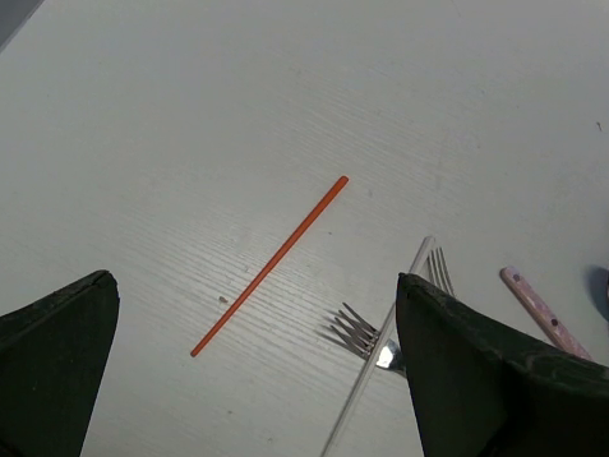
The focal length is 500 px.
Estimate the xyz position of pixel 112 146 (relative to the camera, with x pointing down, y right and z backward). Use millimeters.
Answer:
(-65, -151, -385)

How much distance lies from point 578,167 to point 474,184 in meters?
0.11

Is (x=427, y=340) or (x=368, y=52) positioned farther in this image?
(x=368, y=52)

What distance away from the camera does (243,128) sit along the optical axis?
41.6cm

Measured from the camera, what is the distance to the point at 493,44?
0.51 m

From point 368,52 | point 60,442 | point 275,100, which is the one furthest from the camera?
point 368,52

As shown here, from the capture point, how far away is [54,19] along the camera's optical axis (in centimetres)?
40.5

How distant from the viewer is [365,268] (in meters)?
0.41

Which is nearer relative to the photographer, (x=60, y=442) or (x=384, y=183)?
(x=60, y=442)

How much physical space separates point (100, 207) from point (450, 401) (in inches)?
12.84

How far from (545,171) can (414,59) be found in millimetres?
160

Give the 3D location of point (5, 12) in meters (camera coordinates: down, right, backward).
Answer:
(-0.184, -0.253, -0.405)

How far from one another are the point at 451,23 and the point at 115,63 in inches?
12.69

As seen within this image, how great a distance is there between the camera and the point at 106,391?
335 mm

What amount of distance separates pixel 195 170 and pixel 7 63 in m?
0.17

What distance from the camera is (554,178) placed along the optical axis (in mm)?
476

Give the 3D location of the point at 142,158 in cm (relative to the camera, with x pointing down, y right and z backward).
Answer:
(-5.5, -12.8, -38.8)

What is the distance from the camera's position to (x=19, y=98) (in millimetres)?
379

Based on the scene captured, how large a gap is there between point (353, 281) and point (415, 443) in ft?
0.42

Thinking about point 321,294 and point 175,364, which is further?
point 321,294

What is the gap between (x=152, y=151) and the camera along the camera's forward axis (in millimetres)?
392

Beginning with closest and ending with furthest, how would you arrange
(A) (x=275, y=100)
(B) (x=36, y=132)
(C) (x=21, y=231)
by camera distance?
(C) (x=21, y=231) < (B) (x=36, y=132) < (A) (x=275, y=100)

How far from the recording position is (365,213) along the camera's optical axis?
0.42m
